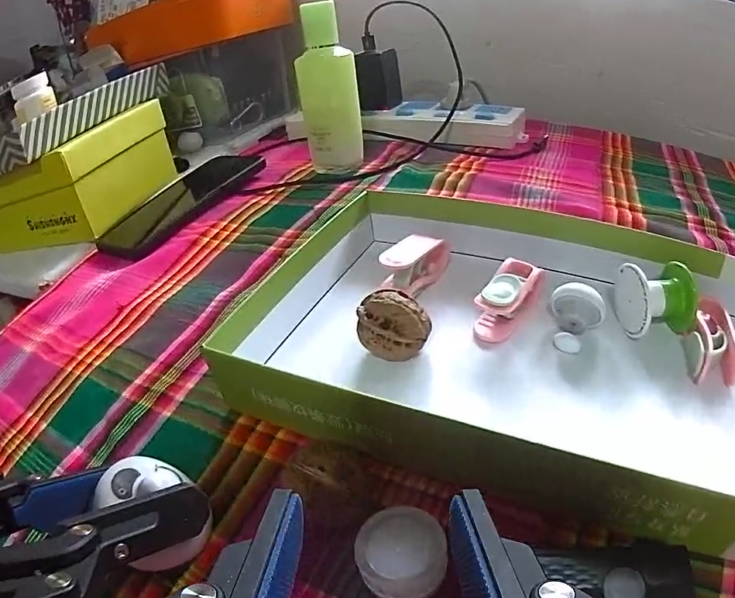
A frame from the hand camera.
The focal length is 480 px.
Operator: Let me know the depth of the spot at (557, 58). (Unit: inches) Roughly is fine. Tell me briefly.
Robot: 20 inches.
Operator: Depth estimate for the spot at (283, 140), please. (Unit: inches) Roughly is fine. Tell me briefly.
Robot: 21 inches from the camera.
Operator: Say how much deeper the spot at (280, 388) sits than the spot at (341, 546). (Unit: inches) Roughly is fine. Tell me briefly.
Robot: That's about 1 inch.
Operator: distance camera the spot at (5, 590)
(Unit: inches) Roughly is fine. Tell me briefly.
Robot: The depth is 3 inches.
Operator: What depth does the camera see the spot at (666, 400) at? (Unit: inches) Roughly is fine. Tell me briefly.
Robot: I'd say 7 inches.
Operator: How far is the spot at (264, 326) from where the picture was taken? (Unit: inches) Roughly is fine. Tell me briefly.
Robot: About 8 inches.
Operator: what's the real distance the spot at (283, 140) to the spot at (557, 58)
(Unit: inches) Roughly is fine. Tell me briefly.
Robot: Straight line: 14 inches.
